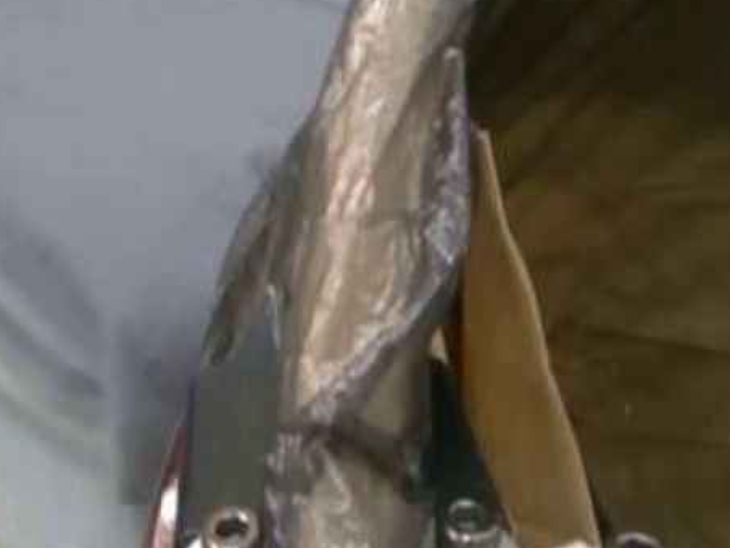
Query: How far away does point 84,295 sit from the point where this was shot (centimetres)? Round it.
Result: 34
Query: i need the depth for point 100,466
[centimetres] Round it.
Result: 36
Query: depth of point 189,63 relative to point 68,216, how much more
[centimetres] Round it.
Result: 9
